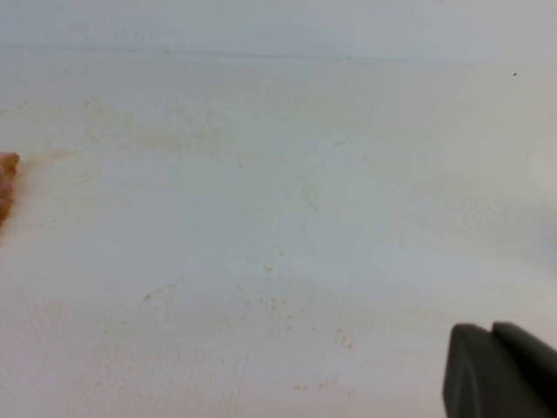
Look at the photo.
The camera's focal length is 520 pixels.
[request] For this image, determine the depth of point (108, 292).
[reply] 29cm.
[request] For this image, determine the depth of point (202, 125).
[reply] 42cm.
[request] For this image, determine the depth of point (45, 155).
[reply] 40cm.
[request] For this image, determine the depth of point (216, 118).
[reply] 42cm.
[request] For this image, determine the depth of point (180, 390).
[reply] 25cm.
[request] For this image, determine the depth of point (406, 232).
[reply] 32cm.
